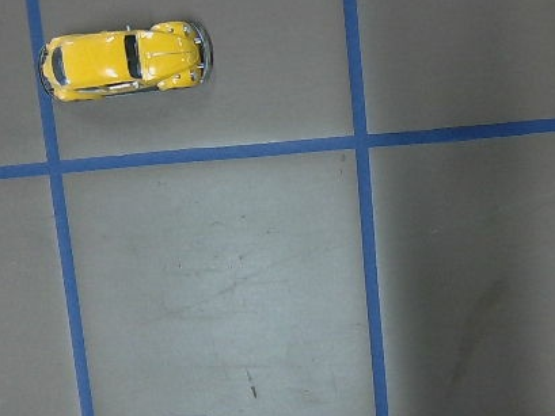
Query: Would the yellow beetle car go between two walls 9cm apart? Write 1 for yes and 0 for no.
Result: 1
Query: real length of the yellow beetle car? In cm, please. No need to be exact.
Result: 13
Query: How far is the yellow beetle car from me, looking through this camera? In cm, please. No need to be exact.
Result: 44
